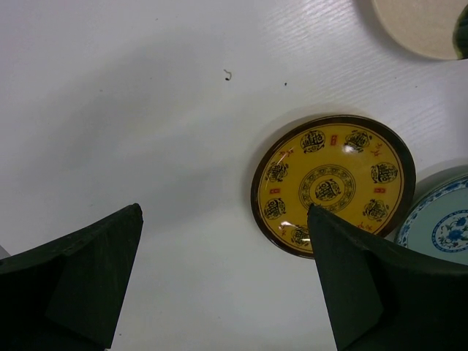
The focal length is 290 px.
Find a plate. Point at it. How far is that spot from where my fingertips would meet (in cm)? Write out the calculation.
Where the fingertips would meet: at (223, 211), depth ≈ 14.9 cm
Plate: at (345, 164), depth ≈ 26.8 cm
Ahead = object depth - fingertip depth = 26.8 - 14.9 = 11.9 cm
Right of the fingertips ≈ 10.9 cm
Down from the fingertips ≈ -2.9 cm
Distance = √(ahead² + right² + down²) = √(11.9² + 10.9² + (-2.9)²) = 16.4 cm
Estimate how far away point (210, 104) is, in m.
0.250
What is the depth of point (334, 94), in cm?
24.4
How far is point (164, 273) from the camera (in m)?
0.331
